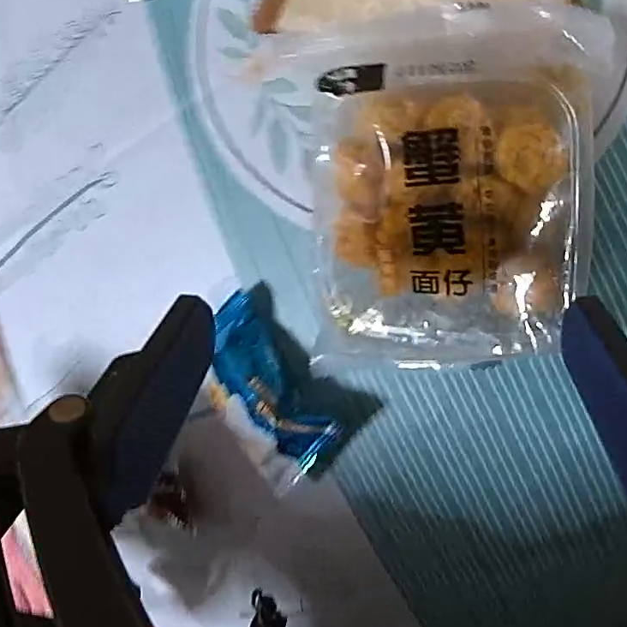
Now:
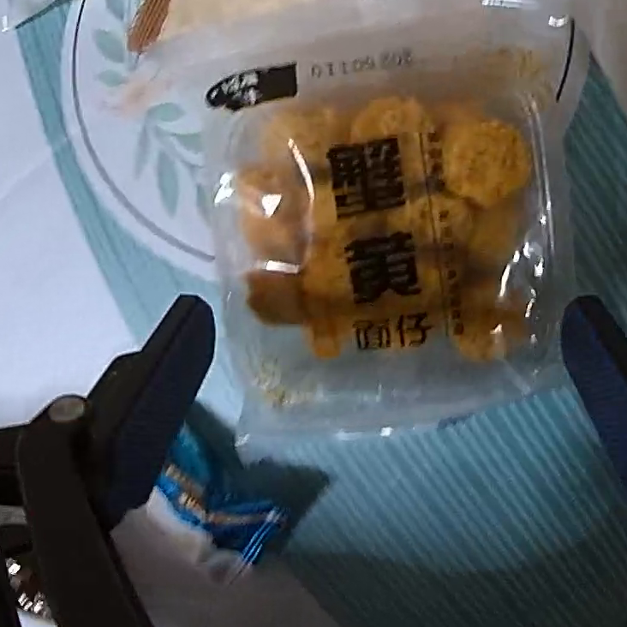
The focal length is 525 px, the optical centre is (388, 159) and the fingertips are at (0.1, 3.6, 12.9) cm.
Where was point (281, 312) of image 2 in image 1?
[357, 256]
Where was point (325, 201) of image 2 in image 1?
[398, 173]
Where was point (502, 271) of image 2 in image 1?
[535, 245]
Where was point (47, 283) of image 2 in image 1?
[163, 220]
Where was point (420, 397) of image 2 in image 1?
[459, 339]
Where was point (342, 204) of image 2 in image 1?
[410, 176]
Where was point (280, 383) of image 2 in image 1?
[350, 312]
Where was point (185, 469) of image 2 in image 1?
[265, 381]
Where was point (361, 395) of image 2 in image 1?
[411, 330]
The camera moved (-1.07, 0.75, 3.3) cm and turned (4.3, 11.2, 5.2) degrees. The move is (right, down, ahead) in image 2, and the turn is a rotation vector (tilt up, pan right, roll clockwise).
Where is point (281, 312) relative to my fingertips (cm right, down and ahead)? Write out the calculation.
In image 1: (357, 256)
Lens distortion: too large to triangulate
Estimated depth: about 12.8 cm
Right of the camera: about -2.7 cm
Down from the camera: about 3.9 cm
Offset = (right, down, depth) - fingertips = (-2.7, 3.9, 12.8) - (0.1, 3.6, 12.9) = (-2.8, 0.3, -0.1) cm
Between the fingers? maybe
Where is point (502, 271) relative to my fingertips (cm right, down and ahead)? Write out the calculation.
In image 1: (535, 245)
Lens distortion: small
Corrected for the turn = (535, 245) rotated by (-4.3, -11.2, -5.2) degrees = (439, 273)
Disparity in x = 439 - 502 = -63 px
Pixels from centre = 439 - 388 = 51 px
Depth = (focal length * move right - pixels from centre * move ahead) / disparity = (525 * (-1.07) - 51 * 3.3) / (-63) = (-561.75 - 168.3) / (-63) = -730.05 / (-63) = 11.6 cm
Right of the camera = (x - centre x) * depth / focal length = (502 - 388) * 11.6 / 525 = 2.5 cm
Down from the camera = (y - centre y) * depth / focal length = (271 - 159) * 11.6 / 525 = 2.5 cm
Offset = (right, down, depth) - fingertips = (2.5, 2.5, 11.6) - (0.1, 3.6, 12.9) = (2.4, -1.1, -1.3) cm
Between the fingers? maybe
